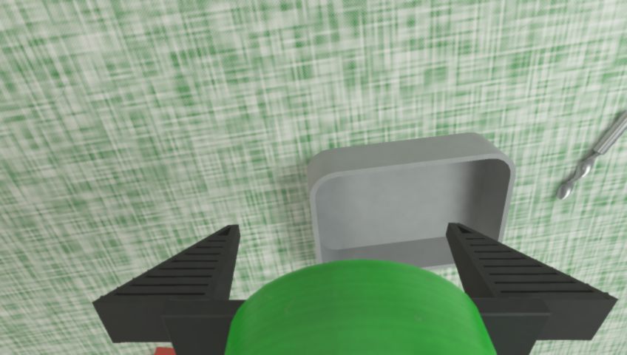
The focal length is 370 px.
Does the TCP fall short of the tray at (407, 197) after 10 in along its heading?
No
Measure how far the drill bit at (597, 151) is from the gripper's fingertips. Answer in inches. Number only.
9.6
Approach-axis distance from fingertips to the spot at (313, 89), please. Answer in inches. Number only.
5.0
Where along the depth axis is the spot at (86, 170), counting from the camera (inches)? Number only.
10.4
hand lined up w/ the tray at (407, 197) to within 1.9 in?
No
